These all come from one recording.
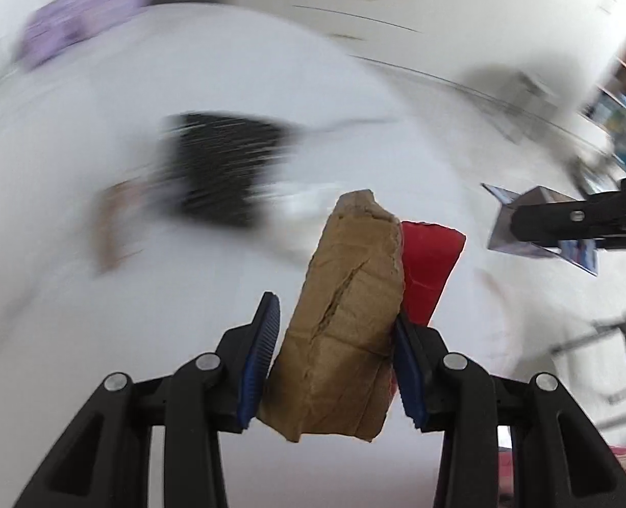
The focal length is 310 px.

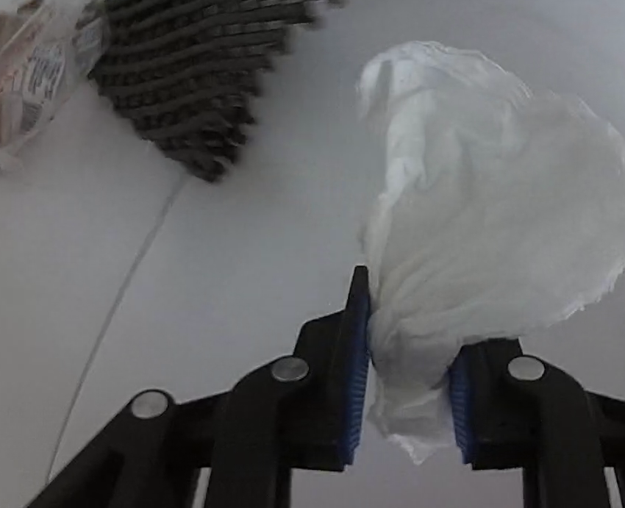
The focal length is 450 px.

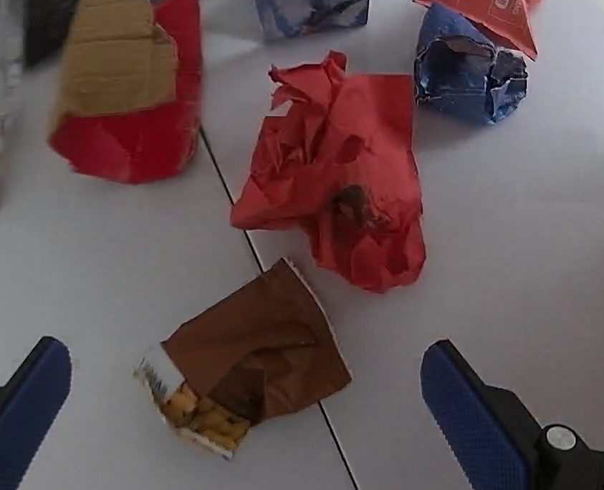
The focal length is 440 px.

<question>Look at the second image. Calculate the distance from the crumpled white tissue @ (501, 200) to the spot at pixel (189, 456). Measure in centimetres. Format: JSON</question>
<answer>{"answer_cm": 8.3}</answer>
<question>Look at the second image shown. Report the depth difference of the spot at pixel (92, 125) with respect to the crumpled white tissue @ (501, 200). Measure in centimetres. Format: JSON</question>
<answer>{"answer_cm": 10.6}</answer>
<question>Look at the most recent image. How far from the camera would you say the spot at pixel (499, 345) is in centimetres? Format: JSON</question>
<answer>{"answer_cm": 14.3}</answer>
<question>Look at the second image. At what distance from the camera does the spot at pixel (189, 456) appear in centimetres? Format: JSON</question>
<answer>{"answer_cm": 7.6}</answer>
